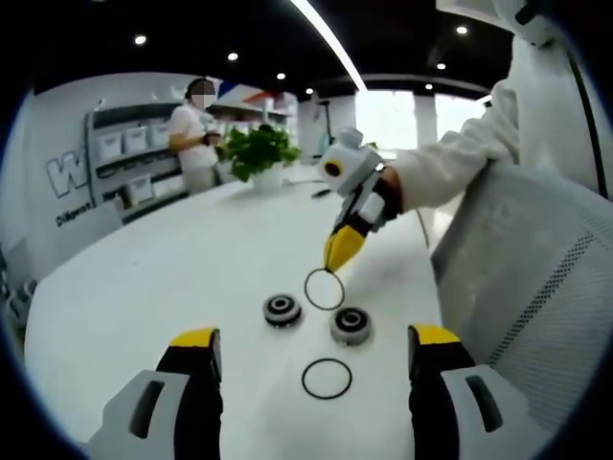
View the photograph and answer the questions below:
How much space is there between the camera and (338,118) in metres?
4.511

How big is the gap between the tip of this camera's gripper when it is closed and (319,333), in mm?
91

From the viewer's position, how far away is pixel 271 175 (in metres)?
0.838

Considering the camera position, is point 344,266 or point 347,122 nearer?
point 344,266

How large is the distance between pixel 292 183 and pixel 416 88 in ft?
16.313

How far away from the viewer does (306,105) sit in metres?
4.313

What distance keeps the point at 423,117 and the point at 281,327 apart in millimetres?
5408

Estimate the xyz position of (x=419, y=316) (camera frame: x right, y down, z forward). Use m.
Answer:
(0.124, 0.094, 0.196)

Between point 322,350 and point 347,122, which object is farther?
point 347,122

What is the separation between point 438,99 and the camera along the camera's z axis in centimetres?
343.7

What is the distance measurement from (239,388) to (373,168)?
285 millimetres

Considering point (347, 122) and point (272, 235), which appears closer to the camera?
point (272, 235)

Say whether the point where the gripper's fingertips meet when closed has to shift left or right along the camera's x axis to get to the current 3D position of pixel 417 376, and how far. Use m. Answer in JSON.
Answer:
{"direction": "right", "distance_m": 0.044}

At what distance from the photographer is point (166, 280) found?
0.291 meters

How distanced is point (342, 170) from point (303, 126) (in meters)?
4.990

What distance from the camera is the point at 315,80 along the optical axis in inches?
152.31

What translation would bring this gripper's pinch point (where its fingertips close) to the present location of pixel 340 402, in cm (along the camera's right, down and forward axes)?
(2.1, 7.7, 0.7)

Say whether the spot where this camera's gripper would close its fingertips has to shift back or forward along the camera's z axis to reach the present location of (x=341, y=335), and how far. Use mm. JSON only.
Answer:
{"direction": "forward", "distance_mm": 57}

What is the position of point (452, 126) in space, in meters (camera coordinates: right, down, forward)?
(3.456, -2.640, 3.541)

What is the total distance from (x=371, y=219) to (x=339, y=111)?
5279mm

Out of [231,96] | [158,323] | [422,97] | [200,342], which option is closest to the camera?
[200,342]

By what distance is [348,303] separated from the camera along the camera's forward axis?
23.4cm

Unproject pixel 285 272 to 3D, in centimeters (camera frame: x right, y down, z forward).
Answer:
(-3.8, 5.8, 30.5)

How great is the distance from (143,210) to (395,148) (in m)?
5.062

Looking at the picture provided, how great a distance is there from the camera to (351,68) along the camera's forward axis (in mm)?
2759

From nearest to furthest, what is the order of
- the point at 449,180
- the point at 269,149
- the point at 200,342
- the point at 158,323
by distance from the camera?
1. the point at 200,342
2. the point at 158,323
3. the point at 449,180
4. the point at 269,149

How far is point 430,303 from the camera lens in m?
0.211
